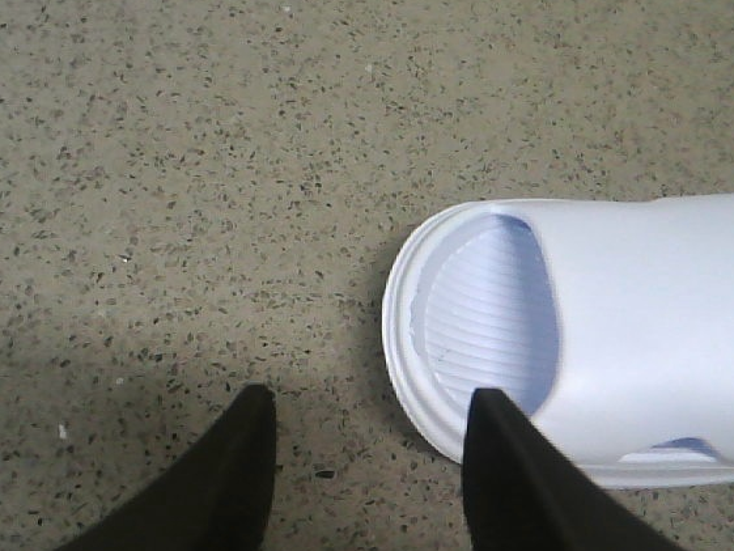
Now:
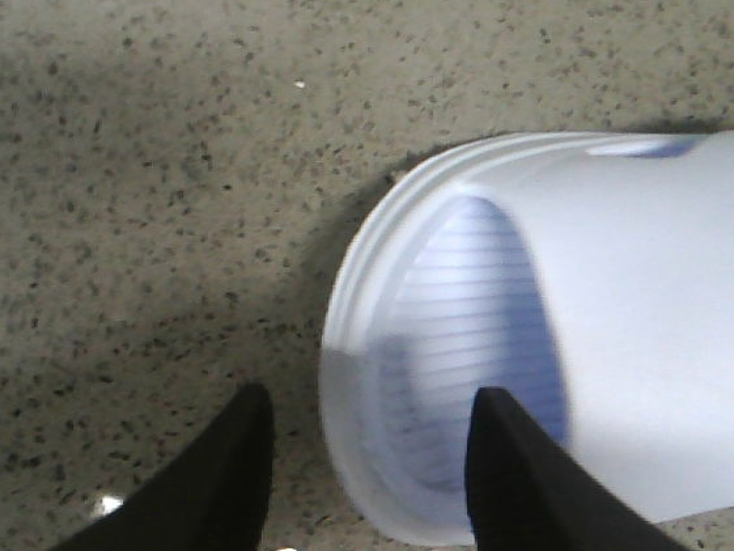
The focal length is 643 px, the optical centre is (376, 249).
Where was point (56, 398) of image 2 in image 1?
[187, 315]
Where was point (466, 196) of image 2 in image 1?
[496, 214]
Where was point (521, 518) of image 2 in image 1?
on the gripper
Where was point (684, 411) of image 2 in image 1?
[649, 352]
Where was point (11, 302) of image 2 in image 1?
[172, 247]
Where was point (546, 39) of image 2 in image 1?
[555, 158]
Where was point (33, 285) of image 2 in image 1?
[189, 240]
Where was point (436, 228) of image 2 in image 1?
[472, 234]
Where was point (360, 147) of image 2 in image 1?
[421, 198]
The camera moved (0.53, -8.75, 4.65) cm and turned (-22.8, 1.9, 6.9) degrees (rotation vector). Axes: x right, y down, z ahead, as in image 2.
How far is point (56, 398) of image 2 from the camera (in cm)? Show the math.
Same point in image 1: (187, 315)
Lens distortion: small
Without the rotation = (187, 315) rotated by (22.8, -1.9, -6.9) degrees = (151, 78)
Parallax in y = 78 − 398 = -320 px
Pixels from centre = 78 − 249 = -171 px
Depth = (focal length × move down − pixels from centre × move ahead) / parallax = (643 × (-8.75) − (-171) × 4.65) / (-320) = (-5626.25 − (-795.15)) / (-320) = -4831.1 / (-320) = 15.1 cm
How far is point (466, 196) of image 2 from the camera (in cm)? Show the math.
Same point in image 1: (496, 214)
Lens distortion: small
Without the rotation = (496, 214) rotated by (22.8, -1.9, -6.9) degrees = (464, -77)
Parallax in y = -77 − 196 = -273 px
Pixels from centre = -77 − 249 = -326 px
Depth = (focal length × move down − pixels from centre × move ahead) / parallax = (643 × (-8.75) − (-326) × 4.65) / (-273) = (-5626.25 − (-1515.9)) / (-273) = -4110.35 / (-273) = 15.1 cm
